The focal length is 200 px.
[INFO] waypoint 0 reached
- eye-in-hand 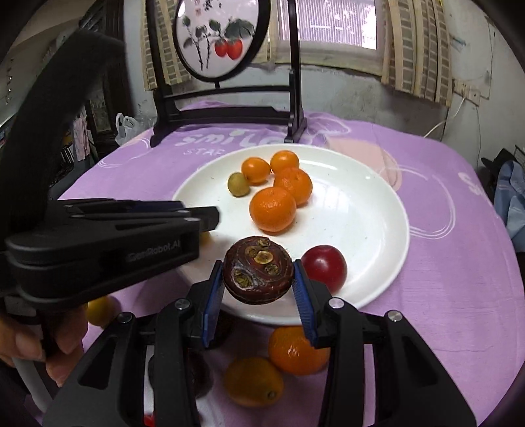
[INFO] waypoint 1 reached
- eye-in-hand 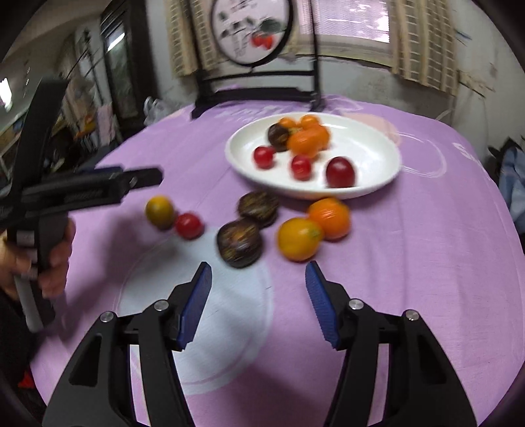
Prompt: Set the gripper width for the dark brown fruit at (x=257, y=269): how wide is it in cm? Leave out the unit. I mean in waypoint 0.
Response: 4.0

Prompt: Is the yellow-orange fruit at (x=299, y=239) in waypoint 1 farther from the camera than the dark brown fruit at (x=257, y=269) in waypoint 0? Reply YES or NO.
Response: YES

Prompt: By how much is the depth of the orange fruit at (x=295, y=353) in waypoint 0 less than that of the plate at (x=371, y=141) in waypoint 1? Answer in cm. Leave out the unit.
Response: 18.1

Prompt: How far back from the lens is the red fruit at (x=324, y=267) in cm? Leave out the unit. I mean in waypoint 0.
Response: 13.3

